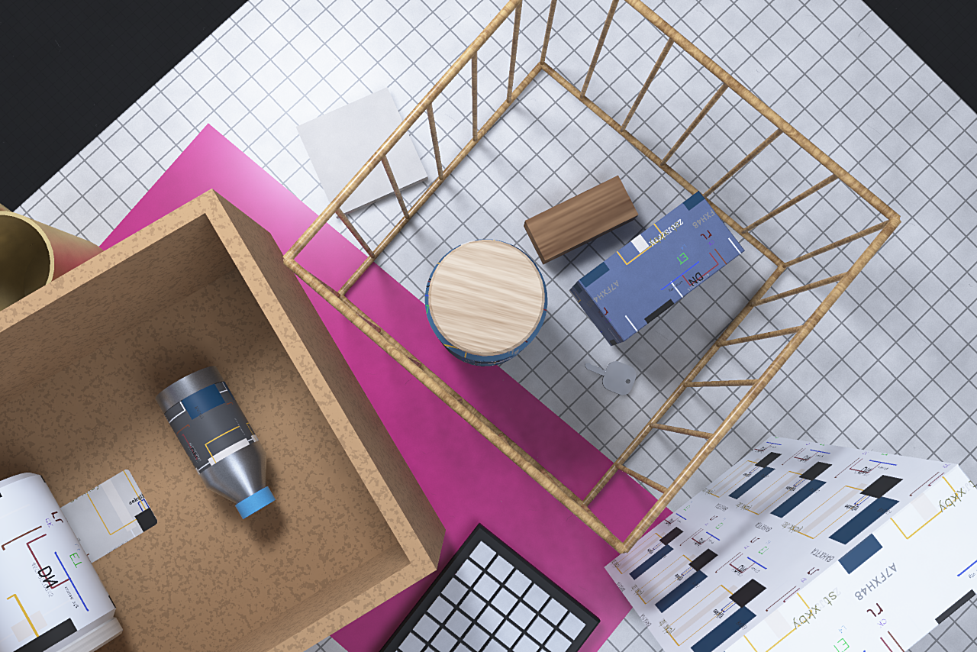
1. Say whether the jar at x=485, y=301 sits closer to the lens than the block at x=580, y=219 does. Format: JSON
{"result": true}
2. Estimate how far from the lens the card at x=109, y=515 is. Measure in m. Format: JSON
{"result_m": 0.748}
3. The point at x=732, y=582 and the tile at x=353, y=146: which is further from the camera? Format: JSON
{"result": "tile at x=353, y=146"}
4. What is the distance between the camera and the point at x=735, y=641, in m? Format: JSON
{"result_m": 0.459}
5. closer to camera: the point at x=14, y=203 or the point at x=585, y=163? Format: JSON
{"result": "point at x=585, y=163"}
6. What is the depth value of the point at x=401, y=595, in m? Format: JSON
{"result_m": 0.750}
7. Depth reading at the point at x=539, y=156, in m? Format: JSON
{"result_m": 0.780}
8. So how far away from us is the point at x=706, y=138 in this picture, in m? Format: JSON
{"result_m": 0.783}
